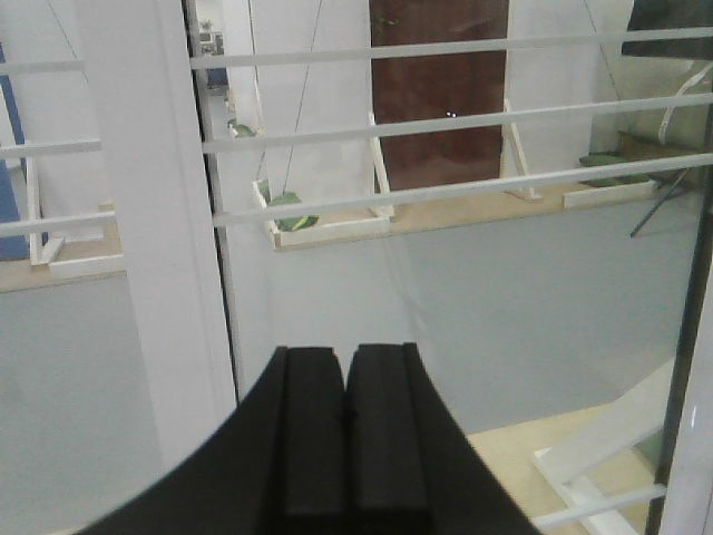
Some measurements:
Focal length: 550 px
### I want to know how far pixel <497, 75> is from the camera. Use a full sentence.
The range from the camera to pixel <497, 75> is 51.5 centimetres.

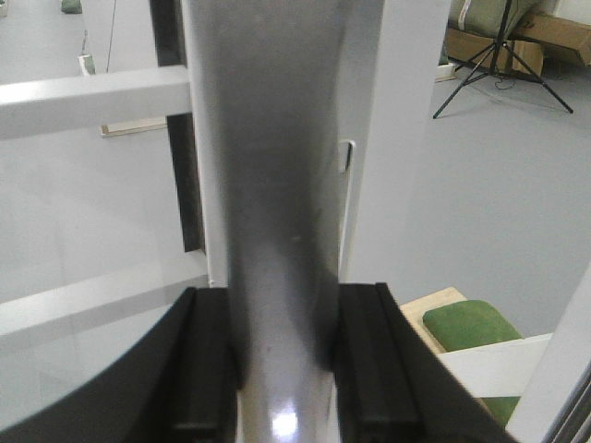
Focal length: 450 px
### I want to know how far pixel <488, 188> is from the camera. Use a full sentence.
The range from the camera to pixel <488, 188> is 187.5 centimetres.

